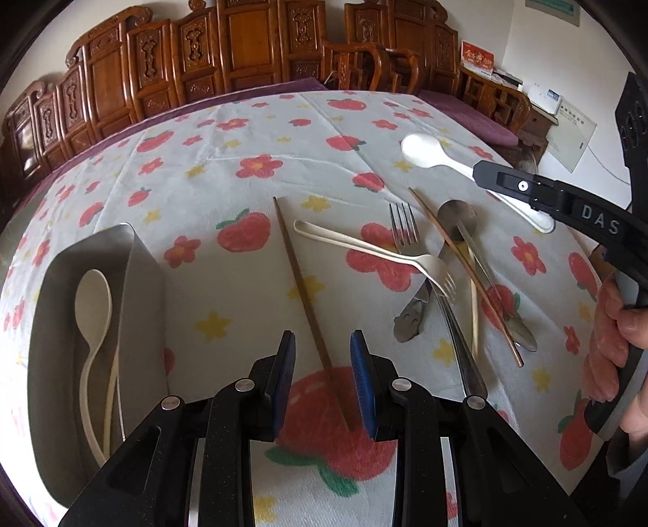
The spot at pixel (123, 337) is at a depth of 9.9 cm.
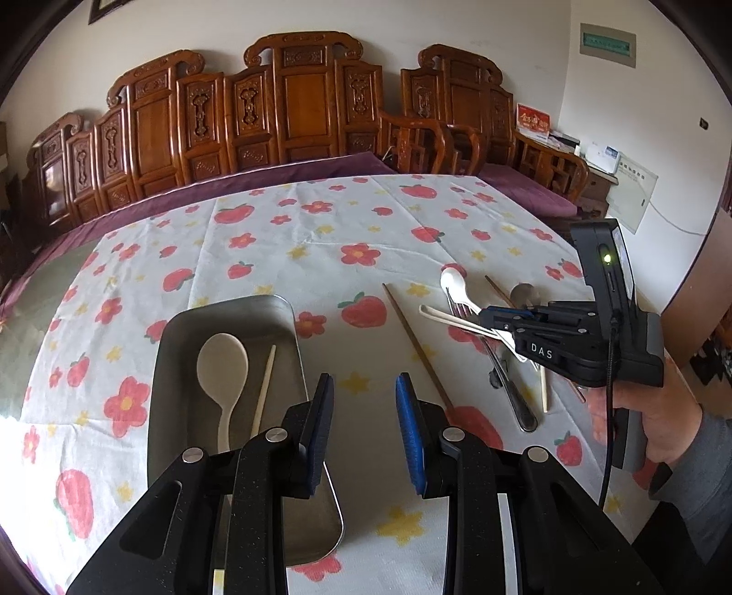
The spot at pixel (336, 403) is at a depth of 22.7 cm.
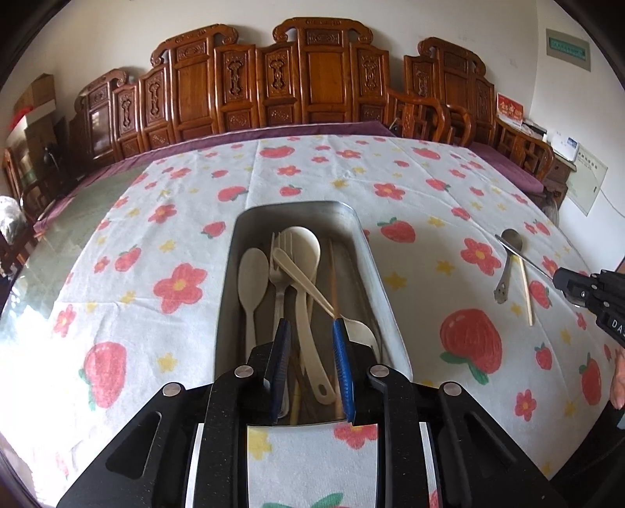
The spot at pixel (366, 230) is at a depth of 30.4 cm.
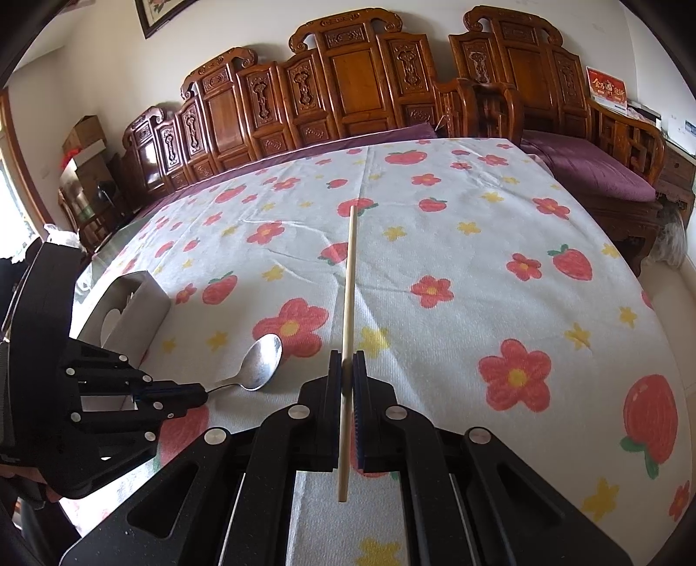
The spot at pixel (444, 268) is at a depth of 22.9 cm.
